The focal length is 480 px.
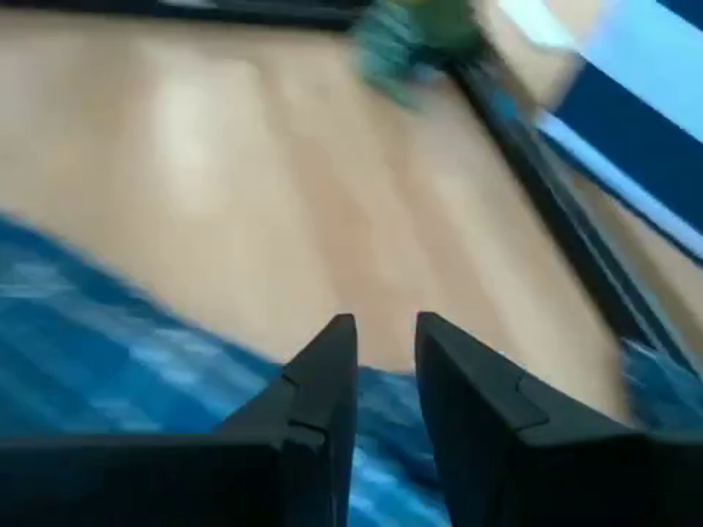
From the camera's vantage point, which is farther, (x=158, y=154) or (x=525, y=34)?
(x=525, y=34)

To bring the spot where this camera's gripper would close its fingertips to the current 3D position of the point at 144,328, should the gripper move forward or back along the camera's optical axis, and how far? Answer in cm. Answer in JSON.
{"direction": "forward", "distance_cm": 16.1}

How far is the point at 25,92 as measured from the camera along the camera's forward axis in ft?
1.212

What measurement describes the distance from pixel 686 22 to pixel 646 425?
30.8cm

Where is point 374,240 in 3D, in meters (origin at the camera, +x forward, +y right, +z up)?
(0.394, 0.018, 0.019)

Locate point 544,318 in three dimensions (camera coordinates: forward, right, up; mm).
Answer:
(404, 161, -46)

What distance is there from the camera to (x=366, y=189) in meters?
0.423

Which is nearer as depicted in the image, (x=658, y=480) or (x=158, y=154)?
(x=658, y=480)

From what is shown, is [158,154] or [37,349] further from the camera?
[158,154]

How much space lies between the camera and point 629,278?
44.8cm

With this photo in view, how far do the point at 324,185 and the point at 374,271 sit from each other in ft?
0.299

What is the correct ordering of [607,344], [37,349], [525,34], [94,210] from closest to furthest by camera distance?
[37,349] < [94,210] < [607,344] < [525,34]

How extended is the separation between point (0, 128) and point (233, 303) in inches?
8.81

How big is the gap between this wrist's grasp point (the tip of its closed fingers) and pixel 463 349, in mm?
28

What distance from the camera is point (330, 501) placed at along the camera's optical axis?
2.61 inches

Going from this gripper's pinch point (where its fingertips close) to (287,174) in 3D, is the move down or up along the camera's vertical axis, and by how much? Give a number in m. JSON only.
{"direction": "up", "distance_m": 0.094}

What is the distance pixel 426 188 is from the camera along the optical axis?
17.65 inches

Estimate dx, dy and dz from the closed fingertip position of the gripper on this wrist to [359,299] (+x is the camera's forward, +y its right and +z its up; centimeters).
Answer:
(25.0, -0.2, -0.8)

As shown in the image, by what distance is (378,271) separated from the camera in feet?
1.241

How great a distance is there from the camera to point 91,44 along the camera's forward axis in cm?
42.0

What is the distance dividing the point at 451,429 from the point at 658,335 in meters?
0.418

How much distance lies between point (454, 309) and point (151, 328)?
8.88 inches

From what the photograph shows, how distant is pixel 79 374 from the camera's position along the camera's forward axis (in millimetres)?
244

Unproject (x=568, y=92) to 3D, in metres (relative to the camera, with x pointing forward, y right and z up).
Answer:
(0.459, 0.208, 0.163)

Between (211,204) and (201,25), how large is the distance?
232mm

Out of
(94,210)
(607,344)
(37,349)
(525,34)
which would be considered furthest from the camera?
(525,34)

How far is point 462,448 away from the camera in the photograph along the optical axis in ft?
0.264
